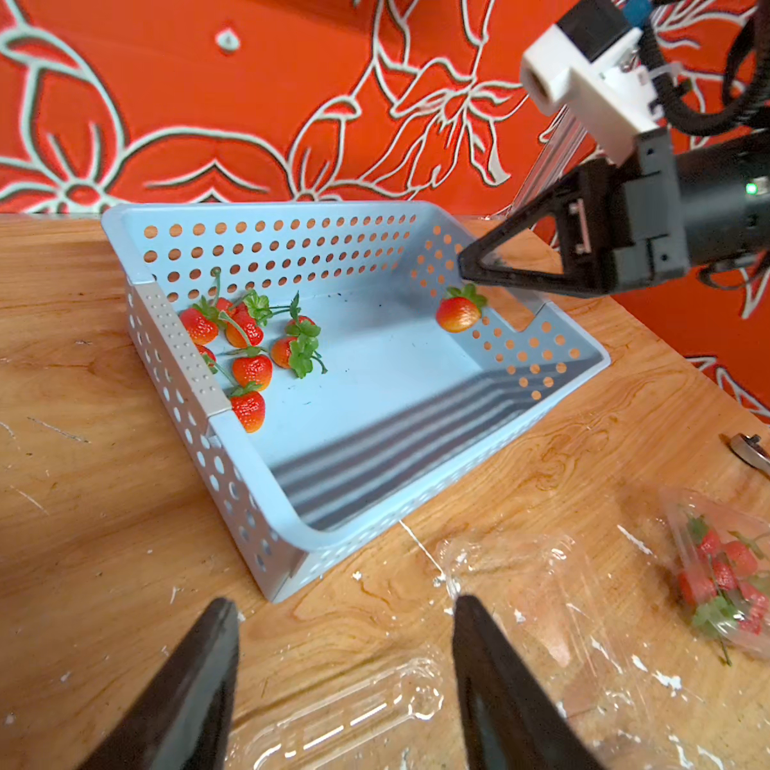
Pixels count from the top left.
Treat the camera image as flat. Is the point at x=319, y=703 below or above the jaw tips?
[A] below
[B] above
[A]
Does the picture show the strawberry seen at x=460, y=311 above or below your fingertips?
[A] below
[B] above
[B]
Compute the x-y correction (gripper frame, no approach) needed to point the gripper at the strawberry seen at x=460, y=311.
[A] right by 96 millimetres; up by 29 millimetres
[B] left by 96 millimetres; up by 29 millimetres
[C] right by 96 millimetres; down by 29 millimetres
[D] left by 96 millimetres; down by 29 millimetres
[C]
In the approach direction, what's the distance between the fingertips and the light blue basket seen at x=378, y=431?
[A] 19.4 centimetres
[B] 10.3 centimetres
[A]
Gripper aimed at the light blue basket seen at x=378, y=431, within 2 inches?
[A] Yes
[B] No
[B]
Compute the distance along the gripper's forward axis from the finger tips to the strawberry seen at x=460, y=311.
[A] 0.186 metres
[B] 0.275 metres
[B]
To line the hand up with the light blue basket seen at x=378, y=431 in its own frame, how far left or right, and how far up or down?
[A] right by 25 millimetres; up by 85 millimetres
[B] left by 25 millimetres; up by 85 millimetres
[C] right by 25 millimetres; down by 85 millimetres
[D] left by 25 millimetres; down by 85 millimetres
[C]
